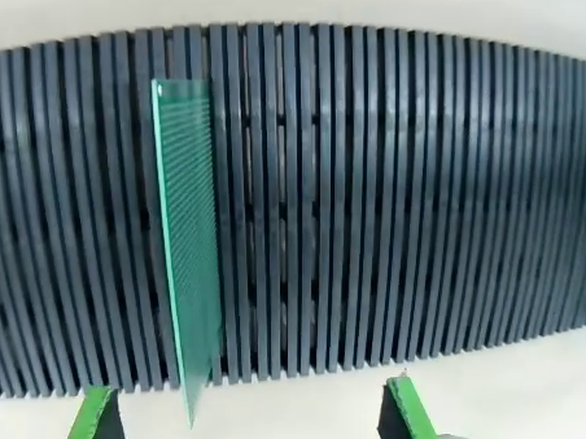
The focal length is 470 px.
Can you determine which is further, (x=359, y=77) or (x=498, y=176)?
(x=498, y=176)

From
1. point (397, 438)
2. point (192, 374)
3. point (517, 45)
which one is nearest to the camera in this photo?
point (397, 438)

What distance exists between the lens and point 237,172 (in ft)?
0.68

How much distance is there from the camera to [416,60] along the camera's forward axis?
8.35 inches

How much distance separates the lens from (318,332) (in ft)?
0.79

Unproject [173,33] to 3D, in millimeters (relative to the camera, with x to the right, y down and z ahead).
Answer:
(-50, -82, 189)

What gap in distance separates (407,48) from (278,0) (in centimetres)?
6.6

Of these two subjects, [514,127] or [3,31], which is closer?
[3,31]

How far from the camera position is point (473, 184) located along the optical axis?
9.33 inches

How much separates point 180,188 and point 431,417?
24.2 cm

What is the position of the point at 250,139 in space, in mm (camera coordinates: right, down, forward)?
(-18, -36, 207)

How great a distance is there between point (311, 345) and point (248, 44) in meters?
0.15

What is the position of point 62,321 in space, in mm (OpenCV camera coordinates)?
(-113, 49, 208)

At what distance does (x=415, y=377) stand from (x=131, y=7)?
0.27 metres

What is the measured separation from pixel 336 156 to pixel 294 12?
7.5cm

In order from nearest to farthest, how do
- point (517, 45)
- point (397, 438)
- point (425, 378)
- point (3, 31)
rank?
point (397, 438), point (3, 31), point (517, 45), point (425, 378)

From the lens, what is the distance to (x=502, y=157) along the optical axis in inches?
9.30

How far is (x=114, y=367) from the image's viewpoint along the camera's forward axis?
21.9cm

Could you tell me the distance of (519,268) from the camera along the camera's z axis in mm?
260

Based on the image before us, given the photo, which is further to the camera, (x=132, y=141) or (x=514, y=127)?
(x=514, y=127)

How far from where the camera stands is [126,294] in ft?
0.69

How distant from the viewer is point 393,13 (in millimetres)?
227

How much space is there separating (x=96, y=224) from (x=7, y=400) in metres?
0.14
